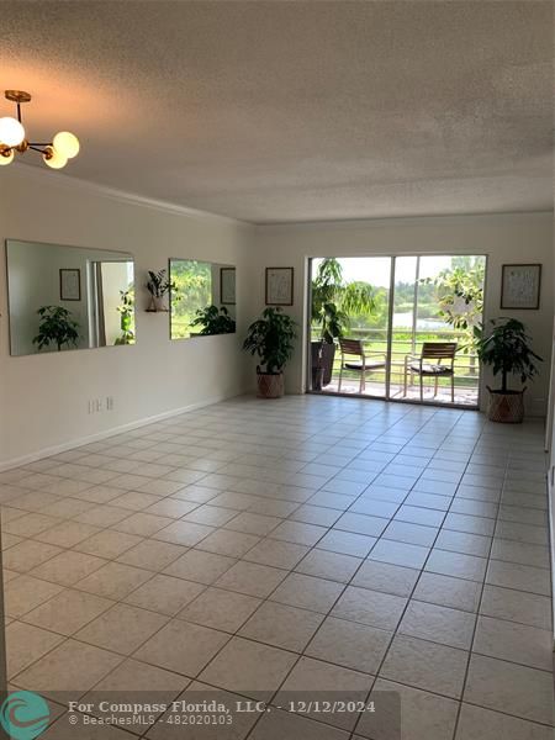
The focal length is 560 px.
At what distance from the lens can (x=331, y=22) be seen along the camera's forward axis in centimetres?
197

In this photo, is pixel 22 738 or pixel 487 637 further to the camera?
pixel 487 637

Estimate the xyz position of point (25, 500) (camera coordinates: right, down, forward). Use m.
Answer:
(-1.66, 0.86, 3.66)

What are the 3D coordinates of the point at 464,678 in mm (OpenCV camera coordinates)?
(674, 1115, 2006)

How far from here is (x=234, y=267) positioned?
7.29m

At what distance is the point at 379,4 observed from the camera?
1844mm

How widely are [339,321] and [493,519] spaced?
182 inches

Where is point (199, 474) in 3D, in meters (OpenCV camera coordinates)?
(-0.60, 0.79, 4.23)

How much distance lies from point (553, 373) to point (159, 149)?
12.3 ft

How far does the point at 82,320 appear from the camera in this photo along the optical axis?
4902mm

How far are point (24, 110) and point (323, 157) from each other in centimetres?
188

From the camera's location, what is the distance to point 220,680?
1993mm

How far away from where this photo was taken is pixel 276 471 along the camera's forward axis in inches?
170

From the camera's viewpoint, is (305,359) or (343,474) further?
(305,359)

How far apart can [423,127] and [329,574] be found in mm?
2487

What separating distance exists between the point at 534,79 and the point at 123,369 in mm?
4227

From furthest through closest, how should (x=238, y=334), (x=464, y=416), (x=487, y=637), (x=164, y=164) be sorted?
(x=238, y=334), (x=464, y=416), (x=164, y=164), (x=487, y=637)

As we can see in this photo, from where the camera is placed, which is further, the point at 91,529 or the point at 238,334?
the point at 238,334

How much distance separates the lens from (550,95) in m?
2.64

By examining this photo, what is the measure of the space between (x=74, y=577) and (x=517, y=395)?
501cm

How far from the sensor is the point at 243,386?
306 inches

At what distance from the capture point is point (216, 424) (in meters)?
5.88

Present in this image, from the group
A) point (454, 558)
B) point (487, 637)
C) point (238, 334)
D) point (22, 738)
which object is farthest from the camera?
point (238, 334)
